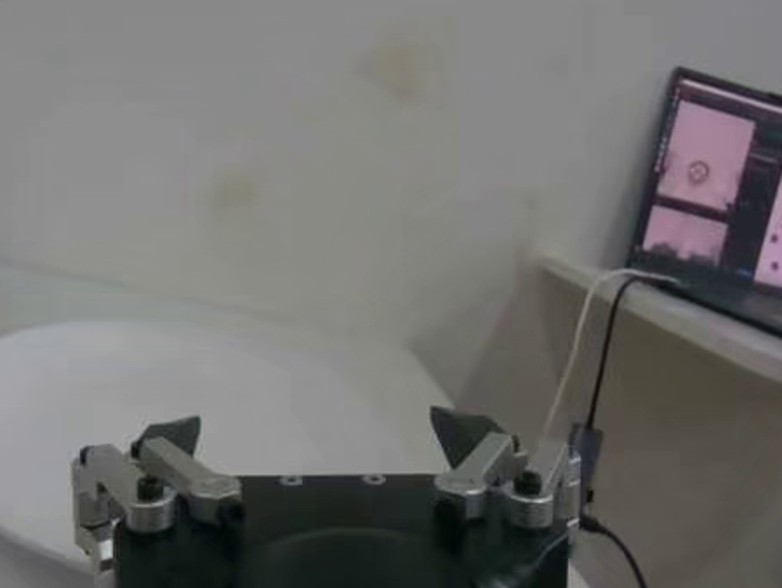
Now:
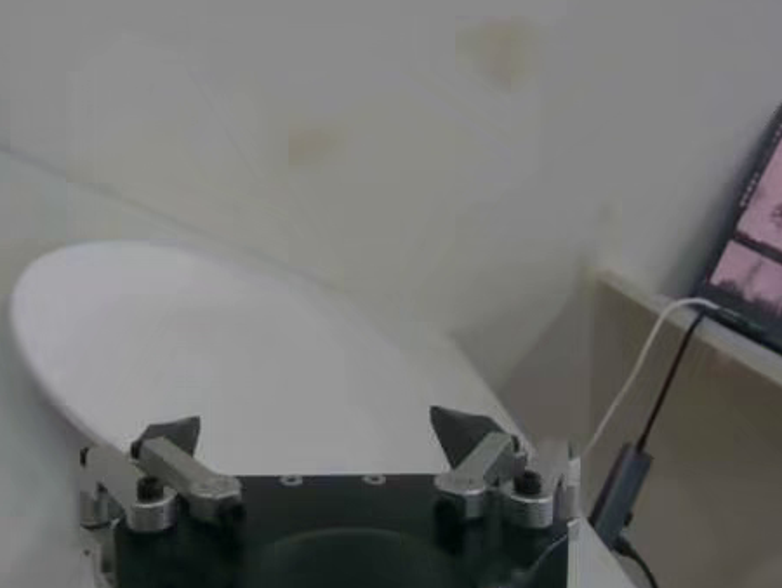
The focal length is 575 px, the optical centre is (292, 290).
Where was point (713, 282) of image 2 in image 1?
[645, 248]
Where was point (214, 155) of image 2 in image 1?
[145, 218]
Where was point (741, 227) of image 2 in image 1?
[661, 190]
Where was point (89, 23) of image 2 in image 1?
[5, 119]
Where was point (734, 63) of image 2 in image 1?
[618, 40]
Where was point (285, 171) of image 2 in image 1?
[216, 220]
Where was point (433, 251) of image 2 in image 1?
[373, 268]
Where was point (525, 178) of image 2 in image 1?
[446, 183]
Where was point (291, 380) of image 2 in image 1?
[223, 425]
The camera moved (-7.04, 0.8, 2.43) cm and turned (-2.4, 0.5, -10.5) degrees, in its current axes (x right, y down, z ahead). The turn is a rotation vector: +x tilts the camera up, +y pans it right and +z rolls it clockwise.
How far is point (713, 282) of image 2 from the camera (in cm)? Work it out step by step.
In image 1: (645, 248)
Lens distortion: small
Corrected for the turn = (645, 248) rotated by (2.4, -0.5, 10.5) degrees = (643, 289)
Shift in x = 643 - 713 = -70 px
Pixels from centre = 643 - 292 = 351 px
Depth = (focal length · move right - pixels from centre · move ahead) / shift = (575 · (-7.04) - 351 · 2.43) / (-70) = (-4048 - 852.93) / (-70) = -4900.93 / (-70) = 70.0 cm
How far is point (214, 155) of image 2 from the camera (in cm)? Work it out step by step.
In image 1: (145, 218)
Lens distortion: small
Corrected for the turn = (145, 218) rotated by (2.4, -0.5, 10.5) degrees = (157, 167)
Shift in x = 157 - 214 = -57 px
Pixels from centre = 157 - 292 = -135 px
Depth = (focal length · move right - pixels from centre · move ahead) / shift = (575 · (-7.04) - (-135) · 2.43) / (-57) = (-4048 - (-328.05)) / (-57) = -3719.95 / (-57) = 65.3 cm
